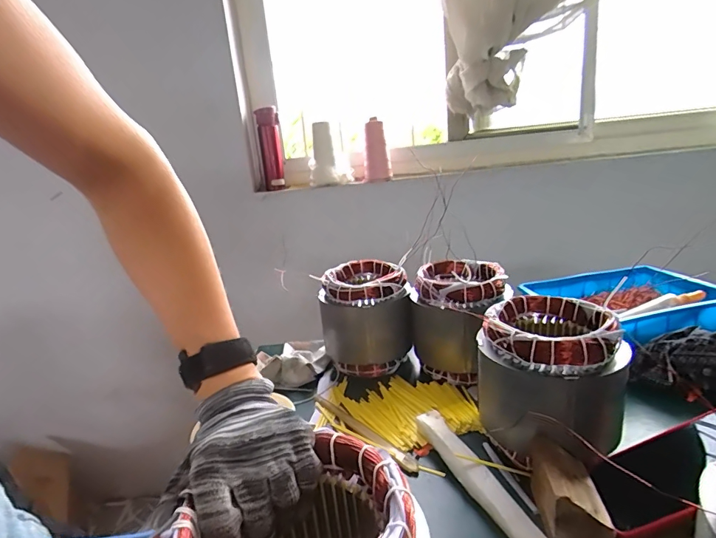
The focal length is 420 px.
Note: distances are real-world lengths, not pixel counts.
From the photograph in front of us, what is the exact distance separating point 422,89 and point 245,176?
56.0 centimetres

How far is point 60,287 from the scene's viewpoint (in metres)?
1.27

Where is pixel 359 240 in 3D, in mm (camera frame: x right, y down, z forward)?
(3, -79, 1159)

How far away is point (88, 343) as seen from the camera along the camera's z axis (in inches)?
51.20

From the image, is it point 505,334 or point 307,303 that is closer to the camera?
point 505,334

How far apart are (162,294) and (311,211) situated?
0.87 meters

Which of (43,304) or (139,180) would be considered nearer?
(139,180)

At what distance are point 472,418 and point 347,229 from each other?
0.71 meters

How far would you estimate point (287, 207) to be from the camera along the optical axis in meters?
1.20

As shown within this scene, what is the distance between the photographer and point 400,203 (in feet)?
3.71

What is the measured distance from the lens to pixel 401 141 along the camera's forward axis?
1300 mm

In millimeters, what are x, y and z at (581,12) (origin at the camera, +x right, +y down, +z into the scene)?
(617, -707, 1157)

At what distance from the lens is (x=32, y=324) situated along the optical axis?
1247 mm

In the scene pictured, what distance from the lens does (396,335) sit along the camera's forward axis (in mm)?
675

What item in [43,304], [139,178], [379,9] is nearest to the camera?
[139,178]

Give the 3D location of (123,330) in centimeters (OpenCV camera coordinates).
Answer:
(-74.1, 19.5, 132.4)

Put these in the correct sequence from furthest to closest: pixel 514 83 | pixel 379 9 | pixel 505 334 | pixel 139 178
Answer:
pixel 379 9, pixel 514 83, pixel 505 334, pixel 139 178

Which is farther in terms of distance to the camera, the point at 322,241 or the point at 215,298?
the point at 322,241

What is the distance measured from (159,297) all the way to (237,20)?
3.328 ft

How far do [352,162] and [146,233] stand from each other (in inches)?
36.65

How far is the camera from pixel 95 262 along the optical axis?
1.27 meters

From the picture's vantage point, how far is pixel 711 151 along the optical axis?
1.16 meters

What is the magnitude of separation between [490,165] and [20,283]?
1.42m
